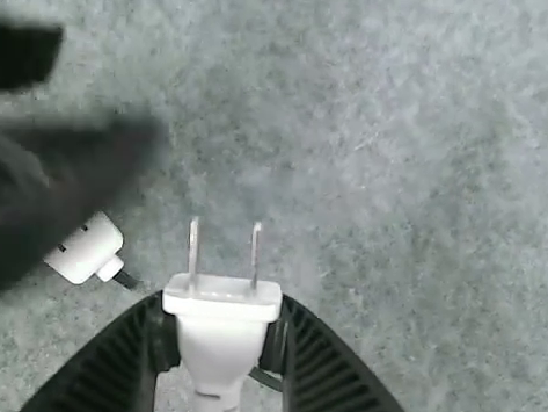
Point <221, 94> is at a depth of 24.5 cm.
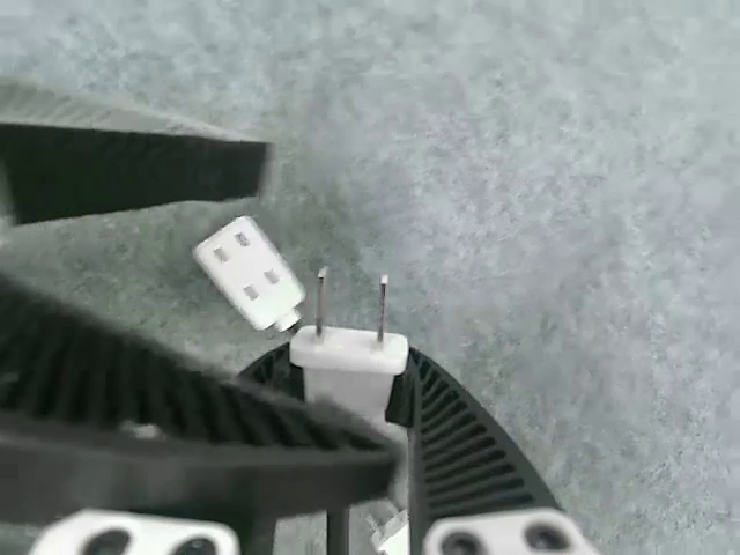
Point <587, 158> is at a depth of 30.7 cm.
